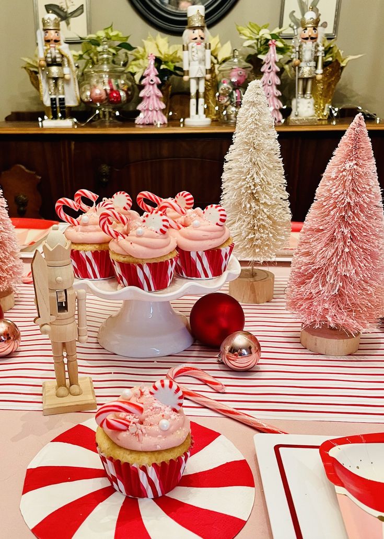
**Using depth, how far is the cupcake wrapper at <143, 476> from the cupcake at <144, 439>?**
1.0 inches.

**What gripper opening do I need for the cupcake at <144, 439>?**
2.6 inches.

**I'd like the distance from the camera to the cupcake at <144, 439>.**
19.6 inches.

